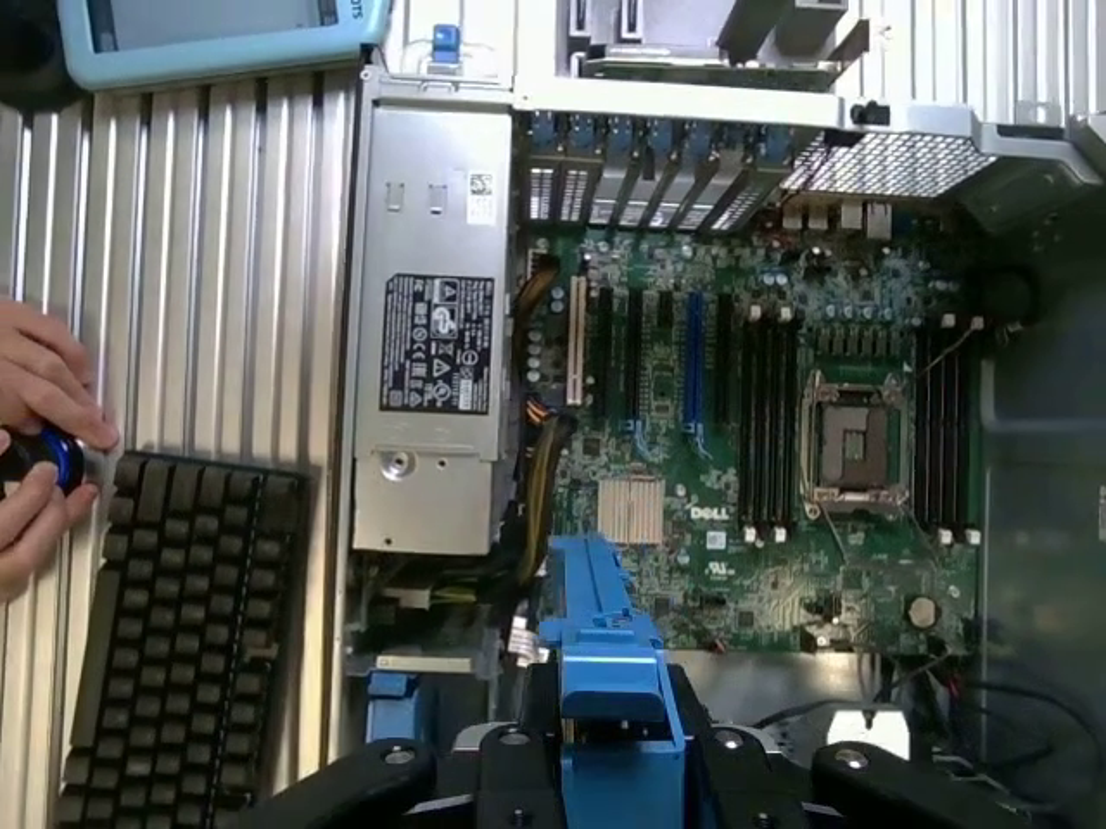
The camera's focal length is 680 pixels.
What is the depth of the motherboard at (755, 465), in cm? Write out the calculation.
True size ~ 29.2 cm
Opposite edges: (755, 230), (755, 648)
Size in pixels = 648 - 230 = 418 px
Depth = focal length * true size / size in pixels = 680 * 29.2 / 418 = 47.5 cm
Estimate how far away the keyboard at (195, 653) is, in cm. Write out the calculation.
True size ~ 12.1 cm
Opposite edges: (90, 635), (276, 668)
Size in pixels = sqrt((276 - 90)**2 + (668 - 635)**2) = 189 px
Depth = focal length * true size / size in pixels = 680 * 12.1 / 189 = 43.5 cm
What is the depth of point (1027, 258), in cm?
43.9
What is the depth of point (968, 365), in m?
0.478
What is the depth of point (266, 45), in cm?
45.4
